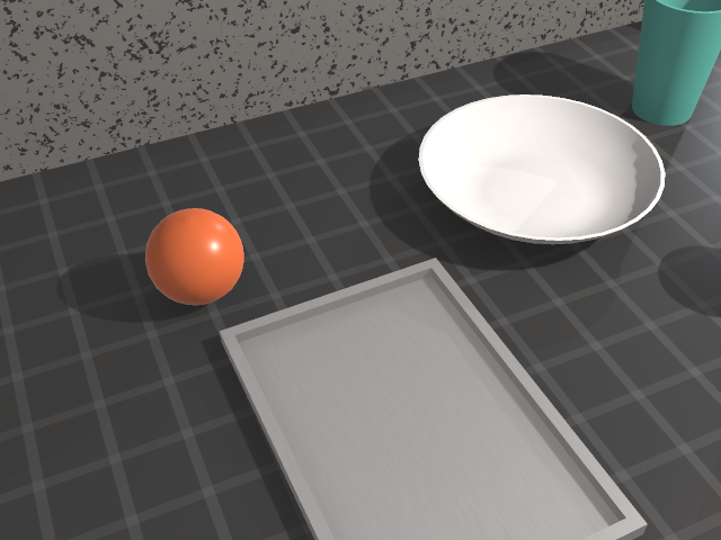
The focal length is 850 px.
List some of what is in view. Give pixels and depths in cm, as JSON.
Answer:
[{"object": "tray", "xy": [417, 421], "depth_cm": 51.9}, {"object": "ball", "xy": [194, 257], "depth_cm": 55.0}, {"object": "bowl", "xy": [541, 169], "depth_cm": 69.9}]

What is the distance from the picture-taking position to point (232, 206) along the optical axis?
26.57 inches

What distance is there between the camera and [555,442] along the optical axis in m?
0.506

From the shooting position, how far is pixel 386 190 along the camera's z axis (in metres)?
0.687

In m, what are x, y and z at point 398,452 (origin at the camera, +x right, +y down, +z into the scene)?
(0.022, 0.108, 0.502)

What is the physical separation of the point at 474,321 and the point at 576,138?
0.753ft

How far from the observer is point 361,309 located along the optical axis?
23.11 inches

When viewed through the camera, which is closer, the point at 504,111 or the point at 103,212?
the point at 103,212

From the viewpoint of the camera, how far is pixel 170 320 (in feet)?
1.923

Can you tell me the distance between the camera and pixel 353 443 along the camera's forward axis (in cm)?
50.7

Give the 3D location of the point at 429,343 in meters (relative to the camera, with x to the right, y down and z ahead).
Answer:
(0.046, 0.049, 0.564)

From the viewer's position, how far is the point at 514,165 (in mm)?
702

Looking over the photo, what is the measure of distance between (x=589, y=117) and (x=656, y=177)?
92mm

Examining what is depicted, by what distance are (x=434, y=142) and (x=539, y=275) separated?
5.77 inches

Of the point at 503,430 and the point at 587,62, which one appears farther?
the point at 587,62

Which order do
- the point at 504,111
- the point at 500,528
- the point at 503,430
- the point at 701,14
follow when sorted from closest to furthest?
1. the point at 500,528
2. the point at 503,430
3. the point at 701,14
4. the point at 504,111

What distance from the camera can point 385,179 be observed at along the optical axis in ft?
2.289

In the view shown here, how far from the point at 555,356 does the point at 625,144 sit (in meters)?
0.221
